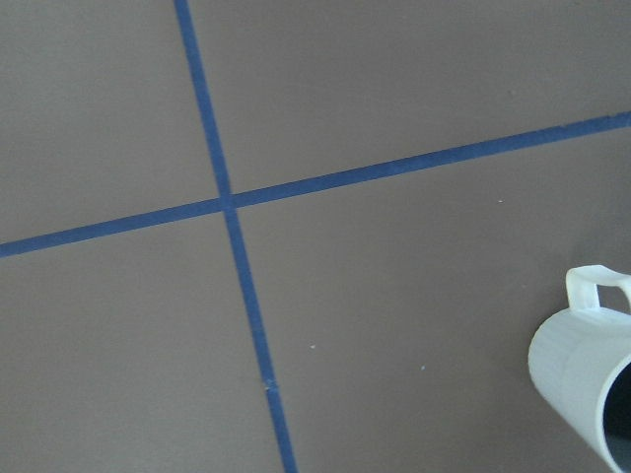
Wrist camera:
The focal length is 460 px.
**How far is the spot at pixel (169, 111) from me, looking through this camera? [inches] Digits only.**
12.1

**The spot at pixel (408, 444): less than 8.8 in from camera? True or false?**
False.

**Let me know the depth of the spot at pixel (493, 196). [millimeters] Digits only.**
295

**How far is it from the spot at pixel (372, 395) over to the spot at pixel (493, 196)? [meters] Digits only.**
0.153

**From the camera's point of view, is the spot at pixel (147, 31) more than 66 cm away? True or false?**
False.

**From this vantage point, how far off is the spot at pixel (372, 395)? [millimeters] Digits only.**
307

